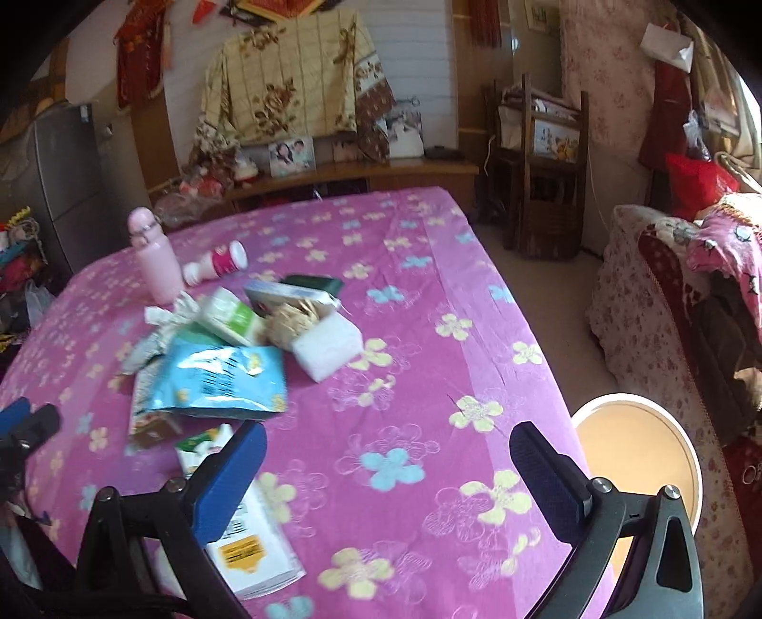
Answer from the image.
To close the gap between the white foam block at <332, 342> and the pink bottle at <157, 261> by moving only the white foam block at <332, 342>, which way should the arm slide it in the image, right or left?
left
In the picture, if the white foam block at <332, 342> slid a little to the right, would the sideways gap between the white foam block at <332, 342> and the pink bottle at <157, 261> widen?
yes
